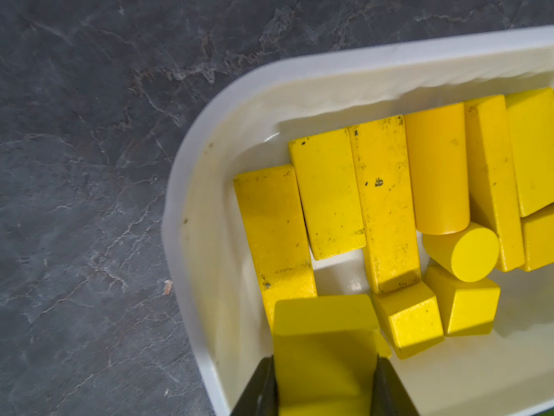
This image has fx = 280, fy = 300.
Work out how far the held block at 324,321 is from pixel 110,383. Give it in inches. Use a full sentence. Answer: The real-world distance between the held block at 324,321 and pixel 110,383 is approximately 6.3 inches.
Tell me if pixel 110,383 is farther away than the held block at 324,321. Yes or no? Answer: yes
What distance separates pixel 403,242 from the camera in inches? Tell me briefly. Answer: The scene depth at pixel 403,242 is 5.7 inches.
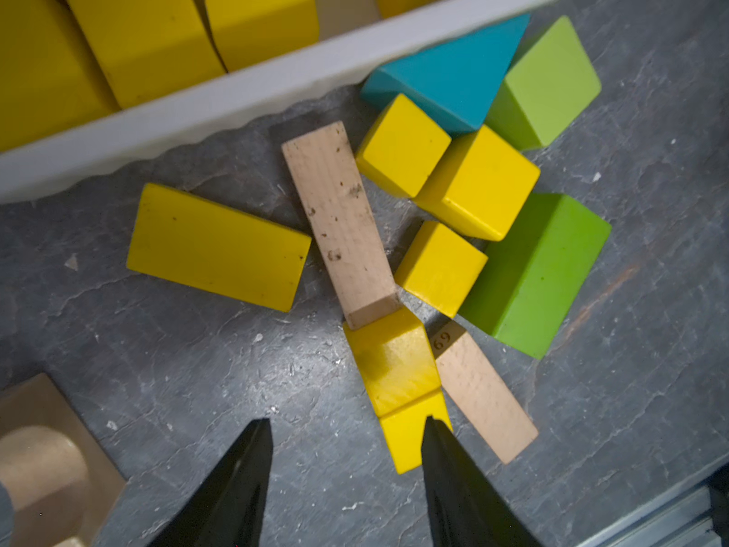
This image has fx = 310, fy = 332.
Work out how far the flat yellow rectangular block at 217,246 is from pixel 375,358. Give it in inches. Use a full sentence. Answer: The real-world distance between the flat yellow rectangular block at 217,246 and pixel 375,358 is approximately 2.8 inches.
Tell me if the lighter green cube at 551,85 is farther away than the plain tan wooden plank at 482,393. Yes or no? Answer: no
What distance separates the tan wooden arch block at 30,450 from the camera in inches? Use a full sentence. Answer: The scene depth at the tan wooden arch block at 30,450 is 4.3 inches.
